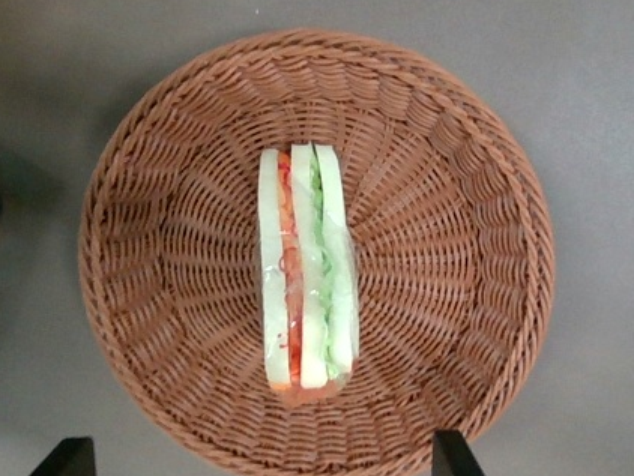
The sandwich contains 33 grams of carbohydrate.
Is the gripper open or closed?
It is open.
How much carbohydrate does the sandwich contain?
33 grams
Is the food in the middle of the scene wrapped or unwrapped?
Wrapped
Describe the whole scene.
A round, reddish-brown woven basket sits on a plain grey surface. Inside it lies a white-bread sandwich in clear wrapping, with red and green fillings showing between the slices. Two dark gripper fingertips are visible at the bottom edge of the view.
Based on this photo, what's the distance between the sandwich @ (304, 275) and the spot at (150, 437)? Reply in plain English.
The vector from the sandwich @ (304, 275) to the spot at (150, 437) has a length of 23.1 centimeters.
Need the farther of the spot at (353, 104) and the sandwich @ (304, 275) from the camera. Reply in plain English.
Of the spot at (353, 104) and the sandwich @ (304, 275), the more distant from the viewpoint is the spot at (353, 104).
